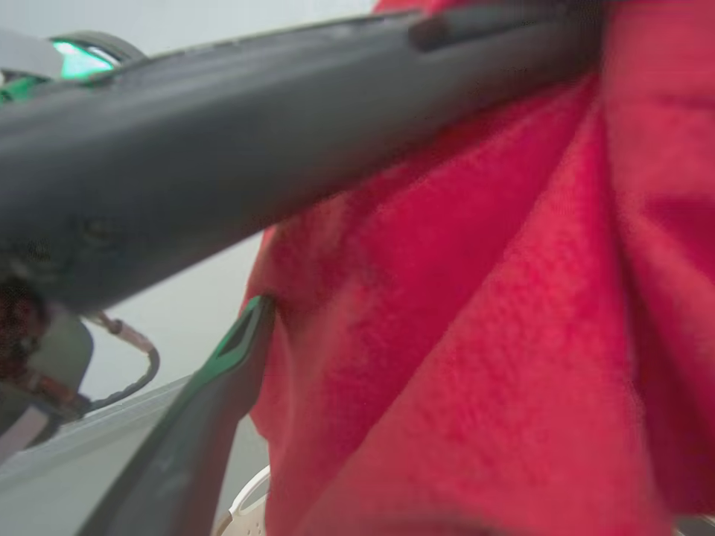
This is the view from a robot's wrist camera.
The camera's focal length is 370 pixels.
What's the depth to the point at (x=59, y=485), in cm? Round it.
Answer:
Estimated at 54 cm.
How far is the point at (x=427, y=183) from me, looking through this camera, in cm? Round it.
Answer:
It's roughly 7 cm from the lens.
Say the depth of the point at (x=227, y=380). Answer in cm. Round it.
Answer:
Its depth is about 8 cm.
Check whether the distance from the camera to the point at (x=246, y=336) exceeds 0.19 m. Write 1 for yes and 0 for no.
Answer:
0
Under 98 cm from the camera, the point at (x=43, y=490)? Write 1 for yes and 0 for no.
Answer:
1
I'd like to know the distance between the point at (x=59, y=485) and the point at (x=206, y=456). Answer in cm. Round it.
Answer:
73 cm or so.
